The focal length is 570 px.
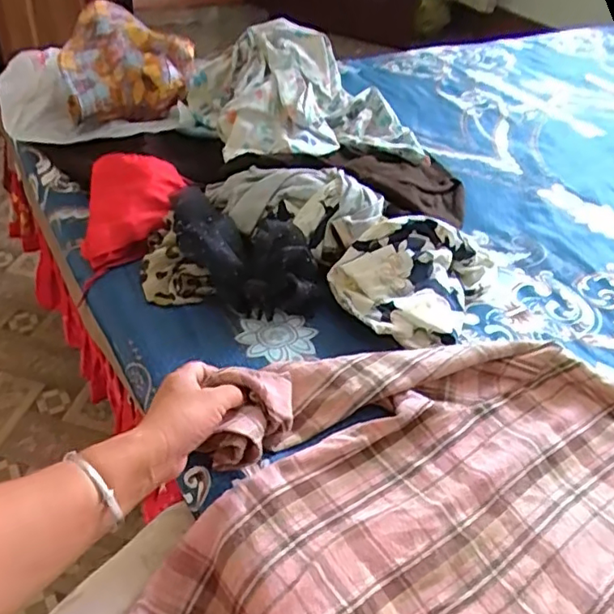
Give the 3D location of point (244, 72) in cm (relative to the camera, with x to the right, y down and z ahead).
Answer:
(-9.6, -35.7, 87.2)

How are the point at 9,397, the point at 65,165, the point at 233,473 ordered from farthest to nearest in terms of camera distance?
the point at 9,397, the point at 65,165, the point at 233,473

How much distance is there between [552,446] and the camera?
1.817 feet

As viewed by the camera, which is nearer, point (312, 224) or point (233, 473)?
point (233, 473)

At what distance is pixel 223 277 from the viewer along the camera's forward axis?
663 mm

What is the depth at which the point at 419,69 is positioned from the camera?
49.18 inches

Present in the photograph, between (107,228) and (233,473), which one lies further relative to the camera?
(107,228)

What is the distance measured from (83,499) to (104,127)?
622 millimetres

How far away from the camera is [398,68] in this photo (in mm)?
1239

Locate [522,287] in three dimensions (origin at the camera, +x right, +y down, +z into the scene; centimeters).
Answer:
(28.2, -2.5, 74.7)

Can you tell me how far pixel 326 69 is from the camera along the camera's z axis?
84.9 cm

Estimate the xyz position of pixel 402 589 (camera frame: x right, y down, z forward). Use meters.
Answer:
(0.075, 0.222, 0.450)

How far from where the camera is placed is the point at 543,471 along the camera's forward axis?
53.8 centimetres

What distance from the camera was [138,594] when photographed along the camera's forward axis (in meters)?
0.463

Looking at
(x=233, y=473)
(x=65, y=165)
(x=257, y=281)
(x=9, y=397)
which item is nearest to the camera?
(x=233, y=473)

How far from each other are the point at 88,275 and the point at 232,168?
225 millimetres

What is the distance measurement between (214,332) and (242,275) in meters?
0.074

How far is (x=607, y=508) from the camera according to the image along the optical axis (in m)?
0.519

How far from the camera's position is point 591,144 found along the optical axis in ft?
3.527

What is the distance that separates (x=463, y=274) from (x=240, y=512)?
0.422m

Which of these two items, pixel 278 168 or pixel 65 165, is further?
pixel 65 165

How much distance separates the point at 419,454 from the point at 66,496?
0.310 meters

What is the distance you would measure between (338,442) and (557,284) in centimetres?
41.5
